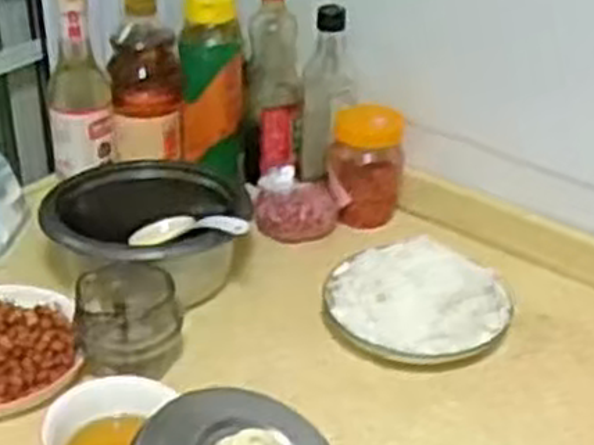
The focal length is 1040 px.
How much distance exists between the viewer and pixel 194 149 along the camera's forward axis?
118.5 centimetres

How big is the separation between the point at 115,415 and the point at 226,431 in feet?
0.333

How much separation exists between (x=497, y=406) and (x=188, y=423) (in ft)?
0.965

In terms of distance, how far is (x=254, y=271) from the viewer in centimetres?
107.9

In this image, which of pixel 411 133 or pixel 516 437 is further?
pixel 411 133

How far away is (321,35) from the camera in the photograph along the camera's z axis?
112.8cm

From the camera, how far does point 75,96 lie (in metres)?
1.096

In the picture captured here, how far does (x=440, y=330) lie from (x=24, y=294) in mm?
394

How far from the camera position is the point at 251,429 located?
0.759 m

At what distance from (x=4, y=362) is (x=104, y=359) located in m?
0.090

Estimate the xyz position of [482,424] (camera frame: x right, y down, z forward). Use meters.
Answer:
(0.160, 0.175, 0.884)

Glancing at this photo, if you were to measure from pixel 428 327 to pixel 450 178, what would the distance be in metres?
0.263

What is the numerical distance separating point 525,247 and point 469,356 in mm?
191

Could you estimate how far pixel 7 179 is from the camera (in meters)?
1.107

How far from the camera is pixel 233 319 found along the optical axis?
100.2 centimetres

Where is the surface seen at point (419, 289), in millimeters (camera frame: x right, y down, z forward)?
(111, 61, 937)

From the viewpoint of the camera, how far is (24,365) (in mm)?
903

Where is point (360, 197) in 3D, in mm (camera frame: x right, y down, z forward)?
(68, -26, 1129)

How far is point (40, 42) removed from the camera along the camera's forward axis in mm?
1187

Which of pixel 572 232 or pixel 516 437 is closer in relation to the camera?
pixel 516 437
